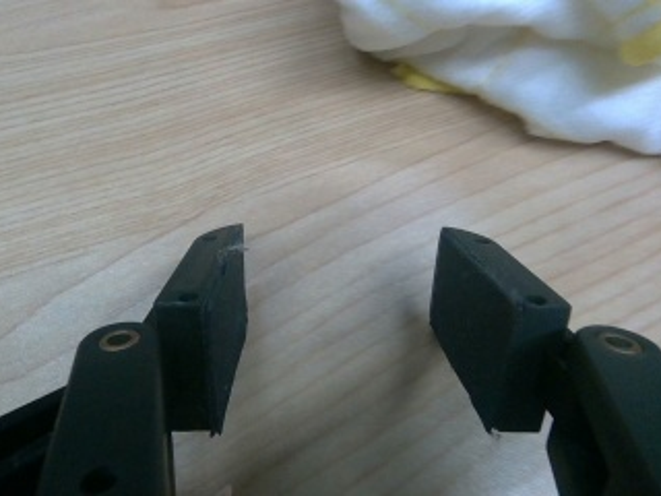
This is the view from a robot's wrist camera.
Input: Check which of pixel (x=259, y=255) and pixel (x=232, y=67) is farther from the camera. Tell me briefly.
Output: Probably pixel (x=232, y=67).
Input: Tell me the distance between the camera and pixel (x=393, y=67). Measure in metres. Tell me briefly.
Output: 0.153 meters.
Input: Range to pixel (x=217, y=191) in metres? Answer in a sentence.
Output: I'd say 0.125 meters.
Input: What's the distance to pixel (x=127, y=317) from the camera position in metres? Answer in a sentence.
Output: Its depth is about 0.106 meters.
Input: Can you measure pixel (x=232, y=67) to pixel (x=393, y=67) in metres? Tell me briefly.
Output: Around 0.054 meters, point to point.
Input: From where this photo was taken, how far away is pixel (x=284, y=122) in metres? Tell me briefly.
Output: Roughly 0.139 meters from the viewpoint.
